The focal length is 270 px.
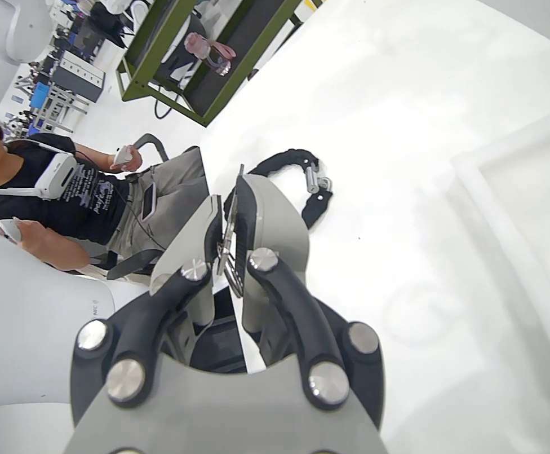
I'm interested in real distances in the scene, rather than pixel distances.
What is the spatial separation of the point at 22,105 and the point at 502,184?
572.7cm

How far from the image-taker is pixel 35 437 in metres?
2.20

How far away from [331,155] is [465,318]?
29.1 centimetres

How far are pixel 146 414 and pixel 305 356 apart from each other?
0.04 metres

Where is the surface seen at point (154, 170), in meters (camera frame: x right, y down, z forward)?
(-0.475, -0.215, 0.975)

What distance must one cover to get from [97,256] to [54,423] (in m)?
2.30

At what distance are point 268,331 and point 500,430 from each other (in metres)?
0.34

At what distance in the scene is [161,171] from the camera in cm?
95.7

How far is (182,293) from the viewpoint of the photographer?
0.08 metres

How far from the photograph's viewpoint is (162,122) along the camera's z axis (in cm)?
233.1

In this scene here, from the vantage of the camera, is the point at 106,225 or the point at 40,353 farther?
the point at 106,225

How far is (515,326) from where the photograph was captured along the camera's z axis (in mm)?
295

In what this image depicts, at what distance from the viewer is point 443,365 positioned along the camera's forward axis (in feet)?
1.07

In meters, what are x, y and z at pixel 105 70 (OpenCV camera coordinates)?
(-2.904, -2.665, 3.915)

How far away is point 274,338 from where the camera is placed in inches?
3.48

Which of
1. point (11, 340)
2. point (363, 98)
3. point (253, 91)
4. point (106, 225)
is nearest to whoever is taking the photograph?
point (11, 340)

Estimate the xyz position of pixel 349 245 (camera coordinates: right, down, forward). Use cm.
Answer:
(10.6, 2.7, 42.2)

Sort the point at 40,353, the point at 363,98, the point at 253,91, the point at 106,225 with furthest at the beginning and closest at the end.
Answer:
the point at 106,225
the point at 253,91
the point at 363,98
the point at 40,353

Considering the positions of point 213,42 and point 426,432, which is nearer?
point 426,432

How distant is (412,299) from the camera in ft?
1.18

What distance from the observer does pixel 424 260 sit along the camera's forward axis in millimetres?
360

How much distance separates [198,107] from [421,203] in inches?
43.61

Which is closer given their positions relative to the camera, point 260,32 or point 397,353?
point 397,353
